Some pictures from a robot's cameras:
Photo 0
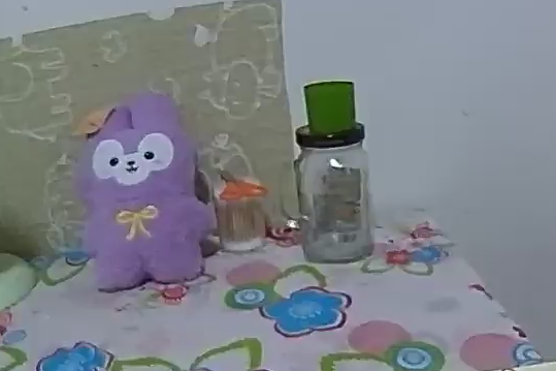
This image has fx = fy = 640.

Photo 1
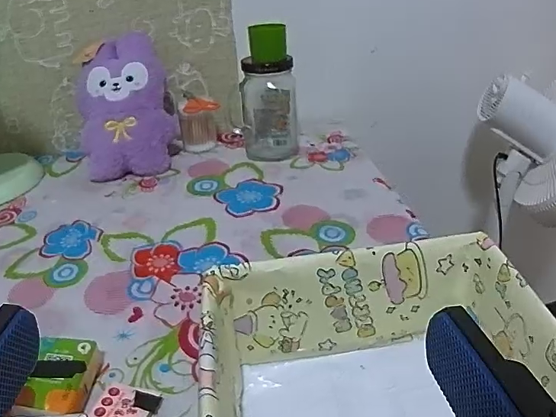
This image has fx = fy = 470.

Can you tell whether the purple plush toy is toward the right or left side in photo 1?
left

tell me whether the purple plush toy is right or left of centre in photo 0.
left

